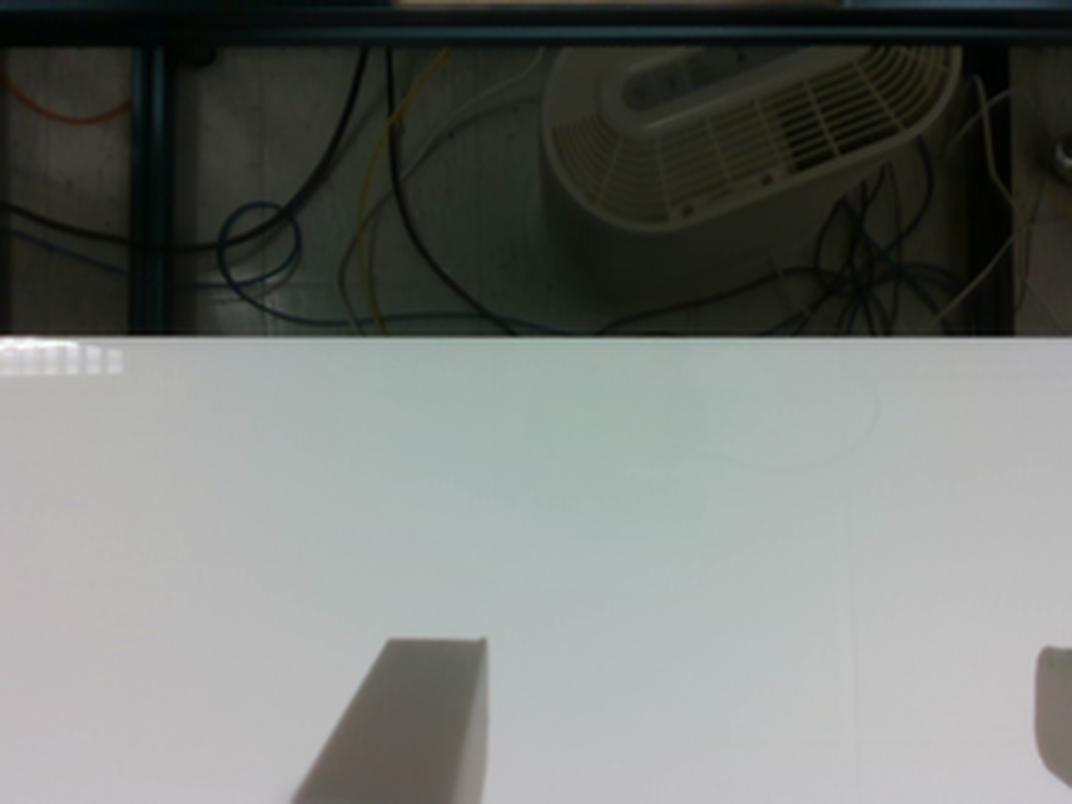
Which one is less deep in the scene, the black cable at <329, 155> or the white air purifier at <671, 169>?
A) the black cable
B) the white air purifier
B
